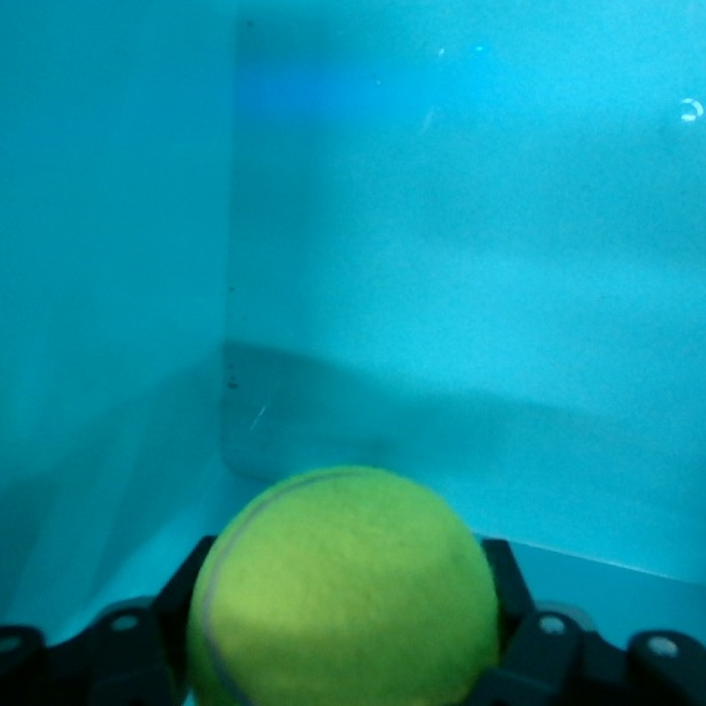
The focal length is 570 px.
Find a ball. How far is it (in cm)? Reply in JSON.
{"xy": [344, 592], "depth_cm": 11.9}
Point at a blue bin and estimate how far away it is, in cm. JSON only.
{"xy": [525, 253], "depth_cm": 16.0}
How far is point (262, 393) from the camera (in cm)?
19.6
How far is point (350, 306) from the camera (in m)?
0.17
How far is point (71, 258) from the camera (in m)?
0.10
